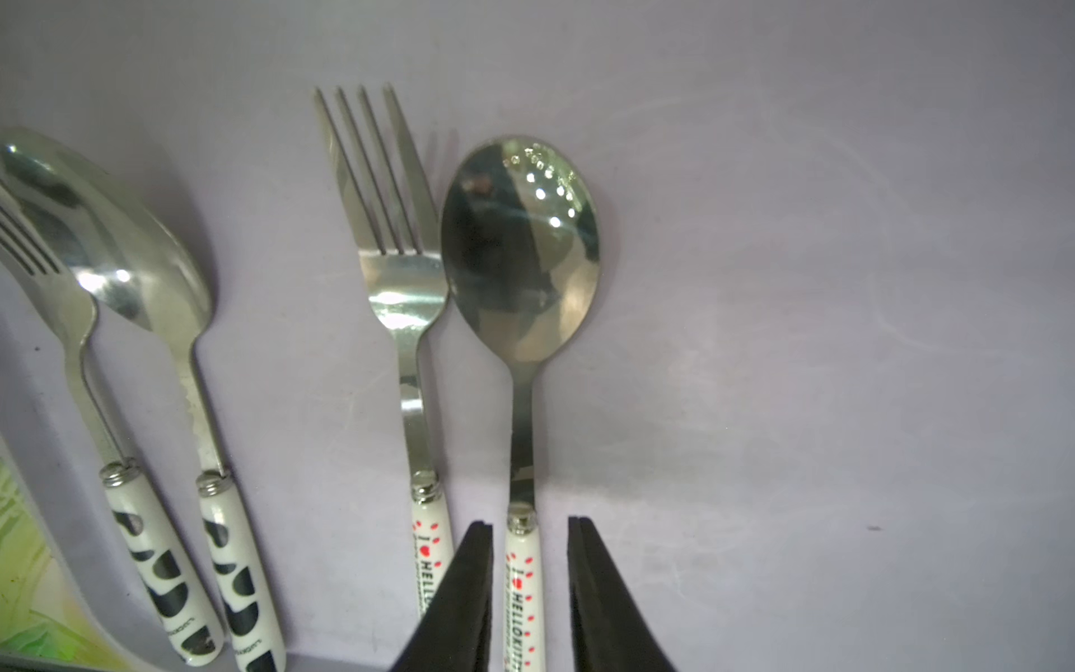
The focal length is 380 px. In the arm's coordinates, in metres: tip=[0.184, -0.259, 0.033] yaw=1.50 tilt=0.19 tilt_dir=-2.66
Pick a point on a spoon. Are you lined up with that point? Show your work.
Spoon: at (520, 220)
Going straight down, the gripper lands at: (538, 493)
Error right in the image ≈ -0.004 m
Error up in the image ≈ 0.073 m
Image right, in the arm's axes = (cos(yaw), sin(yaw)) = (cos(1.50), sin(1.50)) = (0.071, 0.997)
Image up, in the arm's axes = (-sin(yaw), cos(yaw)) = (-0.997, 0.071)
Move = error right * image right + error up * image up = -0.004 * (0.071, 0.997) + 0.073 * (-0.997, 0.071) = (-0.073, 0.001) m
Target = tip + move = (0.184, -0.259) + (-0.073, 0.001) = (0.111, -0.258) m
Distance to move = sqrt((-0.073)^2 + 0.001^2) = 0.073 m
Lined up (within 0.02 m)? 0.073 >= 0.02, so no
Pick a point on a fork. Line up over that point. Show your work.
Fork: at (397, 248)
Going straight down, the gripper lands at: (538, 493)
Error right in the image ≈ -0.036 m
Error up in the image ≈ 0.067 m
Image right, in the arm's axes = (cos(yaw), sin(yaw)) = (cos(1.50), sin(1.50)) = (0.071, 0.997)
Image up, in the arm's axes = (-sin(yaw), cos(yaw)) = (-0.997, 0.071)
Move = error right * image right + error up * image up = -0.036 * (0.071, 0.997) + 0.067 * (-0.997, 0.071) = (-0.069, -0.031) m
Target = tip + move = (0.184, -0.259) + (-0.069, -0.031) = (0.115, -0.290) m
Distance to move = sqrt((-0.069)^2 + (-0.031)^2) = 0.076 m
Lined up to begin with (within 0.02 m)? 0.076 >= 0.02, so no
